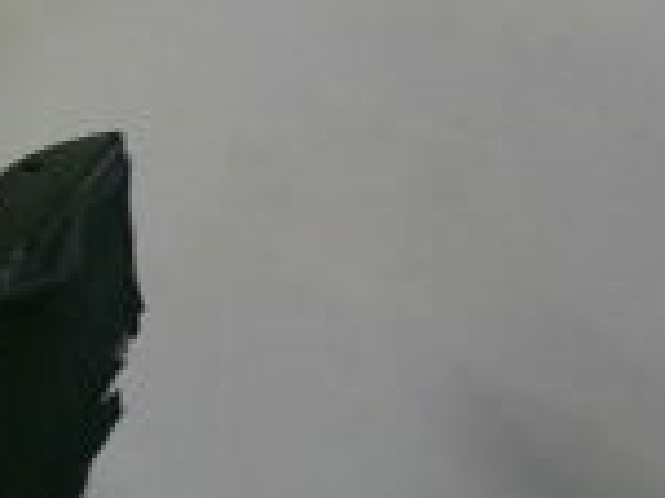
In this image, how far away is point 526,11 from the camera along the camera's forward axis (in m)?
0.193

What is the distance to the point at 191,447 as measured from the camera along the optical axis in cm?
15.9

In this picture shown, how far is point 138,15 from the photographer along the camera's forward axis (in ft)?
0.677

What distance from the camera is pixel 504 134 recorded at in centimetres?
17.9

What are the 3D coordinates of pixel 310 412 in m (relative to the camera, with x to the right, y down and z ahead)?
(-0.003, 0.026, 0.159)

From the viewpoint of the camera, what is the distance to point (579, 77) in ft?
0.600

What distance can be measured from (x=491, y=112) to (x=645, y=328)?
0.167 feet

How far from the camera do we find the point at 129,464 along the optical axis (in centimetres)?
15.8

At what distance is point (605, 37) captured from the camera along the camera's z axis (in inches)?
7.36

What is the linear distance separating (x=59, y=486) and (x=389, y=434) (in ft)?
0.269

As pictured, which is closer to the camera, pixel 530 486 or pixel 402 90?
pixel 530 486

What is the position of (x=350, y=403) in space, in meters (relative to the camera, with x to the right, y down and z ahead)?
(0.003, 0.024, 0.159)

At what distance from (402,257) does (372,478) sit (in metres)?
0.038

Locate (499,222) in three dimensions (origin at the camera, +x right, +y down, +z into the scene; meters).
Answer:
(0.030, -0.005, 0.170)

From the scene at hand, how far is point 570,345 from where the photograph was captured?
15.8cm

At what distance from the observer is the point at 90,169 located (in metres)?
0.090

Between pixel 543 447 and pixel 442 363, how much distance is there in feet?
0.068

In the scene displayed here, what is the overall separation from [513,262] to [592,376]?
24 millimetres

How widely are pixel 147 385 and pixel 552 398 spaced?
0.067m
